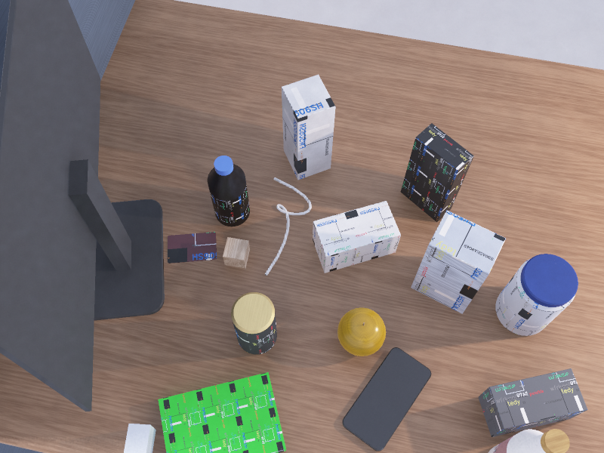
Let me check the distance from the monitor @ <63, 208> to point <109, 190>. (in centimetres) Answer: 35.1 centimeters
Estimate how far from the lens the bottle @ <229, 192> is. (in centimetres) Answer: 110.1 centimeters
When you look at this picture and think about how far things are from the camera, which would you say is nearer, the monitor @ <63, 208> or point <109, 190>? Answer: The monitor @ <63, 208>
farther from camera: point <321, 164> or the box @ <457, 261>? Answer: Point <321, 164>
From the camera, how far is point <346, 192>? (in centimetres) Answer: 123.9 centimeters
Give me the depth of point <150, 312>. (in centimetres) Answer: 112.5 centimeters
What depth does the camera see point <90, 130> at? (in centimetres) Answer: 107.5 centimeters
